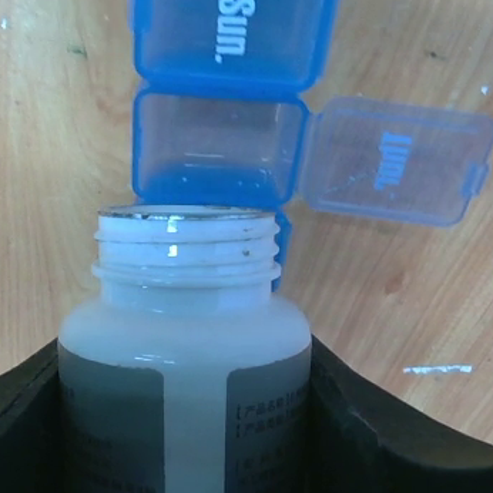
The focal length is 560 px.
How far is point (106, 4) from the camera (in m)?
0.126
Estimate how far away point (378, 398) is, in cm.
9.3
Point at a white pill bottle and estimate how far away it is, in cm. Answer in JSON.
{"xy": [184, 362], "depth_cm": 8.8}
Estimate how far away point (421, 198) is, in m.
0.130
